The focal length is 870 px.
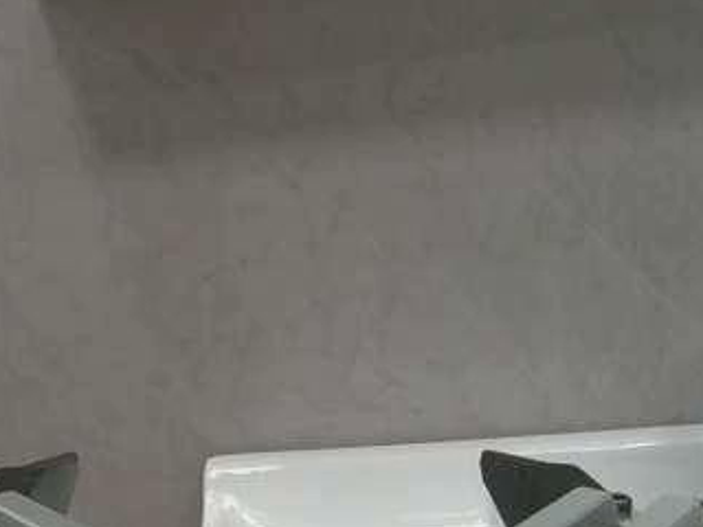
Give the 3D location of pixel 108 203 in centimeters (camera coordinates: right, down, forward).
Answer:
(-18.0, -4.5, 62.2)

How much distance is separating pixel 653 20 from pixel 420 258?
219mm

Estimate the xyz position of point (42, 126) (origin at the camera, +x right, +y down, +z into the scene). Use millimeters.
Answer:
(-224, -100, 605)

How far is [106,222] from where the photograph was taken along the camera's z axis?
2.051 ft

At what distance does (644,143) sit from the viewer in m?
0.621

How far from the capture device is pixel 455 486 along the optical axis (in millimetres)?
652

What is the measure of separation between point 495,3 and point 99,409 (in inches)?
16.53

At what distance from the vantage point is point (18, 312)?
64.3 cm

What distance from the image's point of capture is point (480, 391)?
0.669 m

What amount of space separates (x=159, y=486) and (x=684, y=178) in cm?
45.6

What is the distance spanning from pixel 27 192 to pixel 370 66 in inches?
10.47

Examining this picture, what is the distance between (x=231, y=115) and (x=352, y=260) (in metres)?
0.137

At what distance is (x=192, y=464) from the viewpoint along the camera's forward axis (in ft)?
2.234

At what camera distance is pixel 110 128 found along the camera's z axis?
60.6cm

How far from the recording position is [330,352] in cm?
65.8

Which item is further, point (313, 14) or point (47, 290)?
point (47, 290)

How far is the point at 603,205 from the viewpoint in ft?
2.073

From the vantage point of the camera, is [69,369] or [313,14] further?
[69,369]

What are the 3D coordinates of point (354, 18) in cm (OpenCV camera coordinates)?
(0.1, -16.7, 59.1)

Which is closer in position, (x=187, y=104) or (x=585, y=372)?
(x=187, y=104)

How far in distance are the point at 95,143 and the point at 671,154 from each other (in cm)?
40.3
